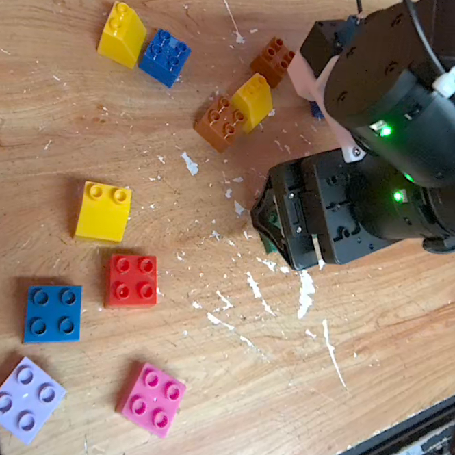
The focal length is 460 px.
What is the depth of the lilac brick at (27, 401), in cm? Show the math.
True span ≈ 3.2 cm
Edge pixels: (3, 383), (48, 418)
Apparent span = √((48 − 3)² + (418 − 383)²) = 57 px
Depth = focal length × true span / apparent span = 460 × 3.2 / 57 = 25.8 cm
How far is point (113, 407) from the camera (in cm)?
29.6
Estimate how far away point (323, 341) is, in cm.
37.2
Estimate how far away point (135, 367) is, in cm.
30.9
